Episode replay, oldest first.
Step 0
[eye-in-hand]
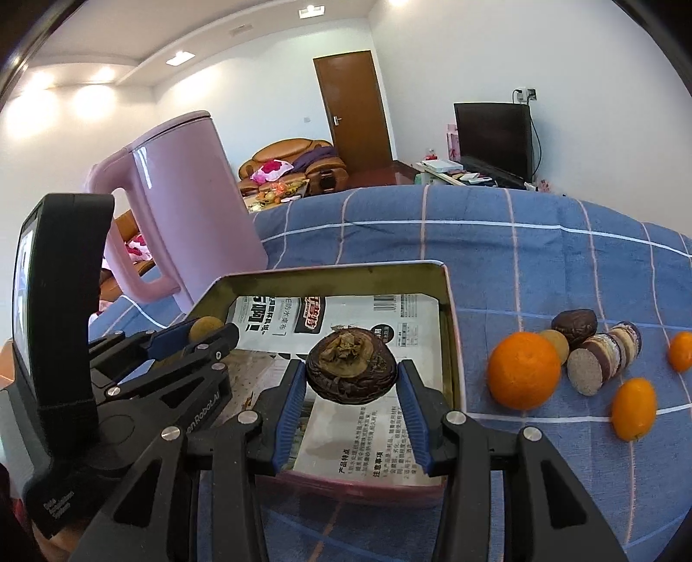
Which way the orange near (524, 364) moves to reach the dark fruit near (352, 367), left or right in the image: left.
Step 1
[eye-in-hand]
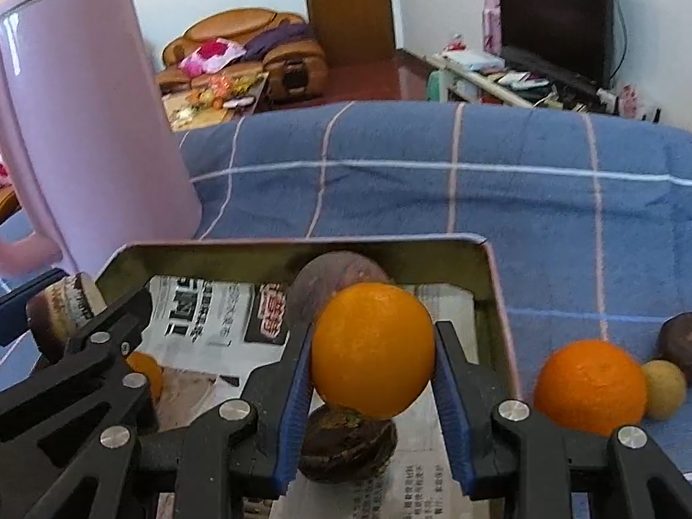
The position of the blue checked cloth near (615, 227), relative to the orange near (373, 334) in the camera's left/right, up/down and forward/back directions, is 0.144m to the right, 0.027m up and 0.108m forward.
